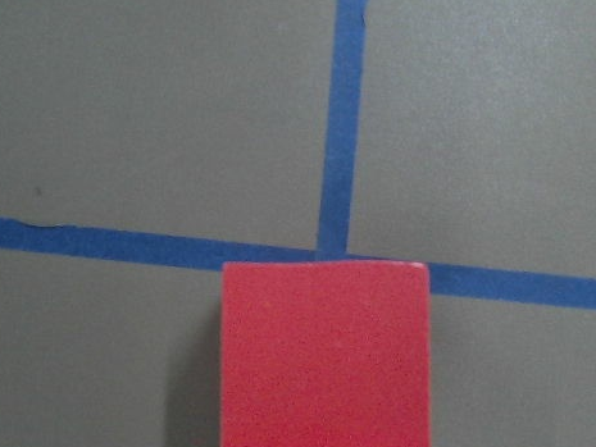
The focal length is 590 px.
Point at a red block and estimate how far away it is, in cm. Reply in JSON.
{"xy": [326, 340], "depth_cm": 14.3}
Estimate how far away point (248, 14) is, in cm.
19.4
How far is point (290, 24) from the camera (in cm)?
19.3
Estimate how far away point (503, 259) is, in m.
0.191
